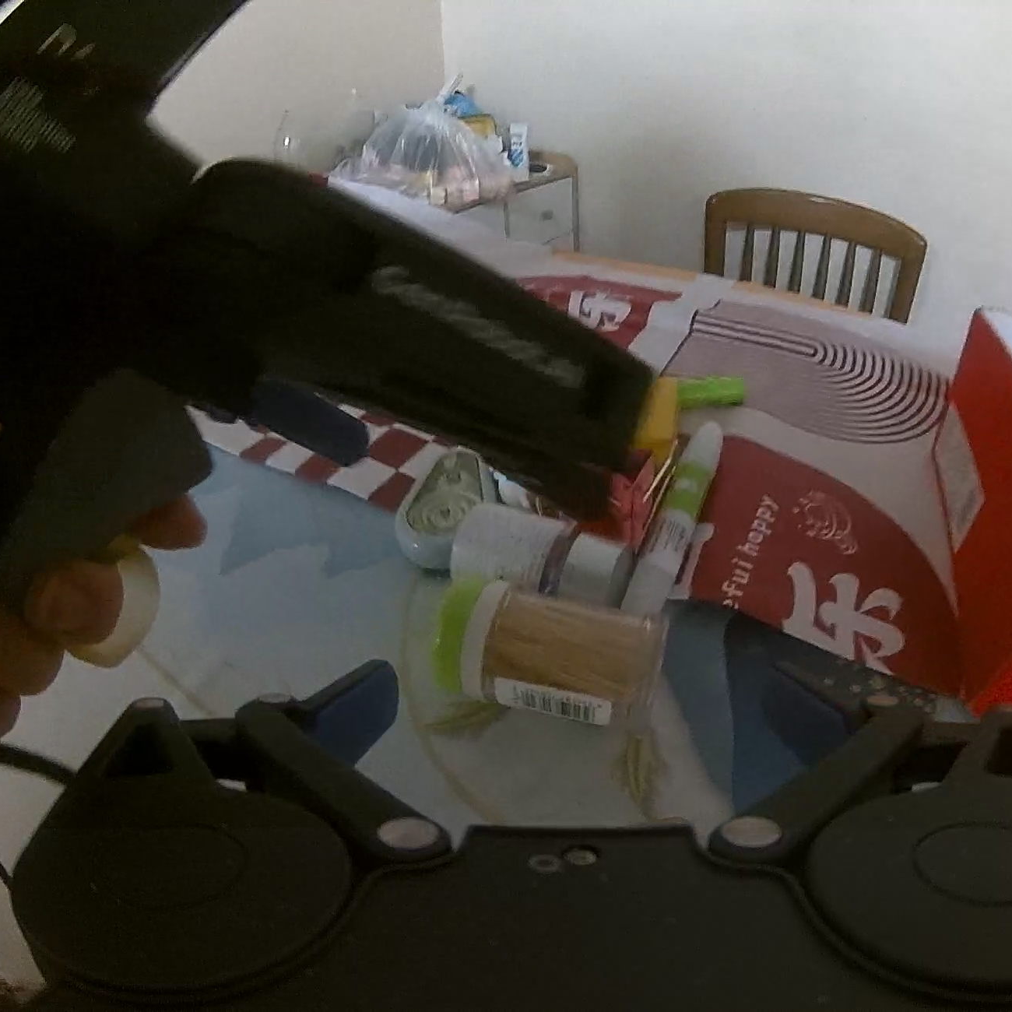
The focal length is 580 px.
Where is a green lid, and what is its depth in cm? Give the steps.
Position in the image: (458, 606)
Edges: (440, 686), (468, 577)
Size in the image = √((468 - 440)² + (686 - 577)²) = 113 px
Real size ≈ 4.2 cm
Depth = focal length × real size / size in the image = 580 × 4.2 / 113 = 21.6 cm
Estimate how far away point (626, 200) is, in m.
1.151
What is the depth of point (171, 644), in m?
0.237
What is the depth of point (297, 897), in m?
0.043
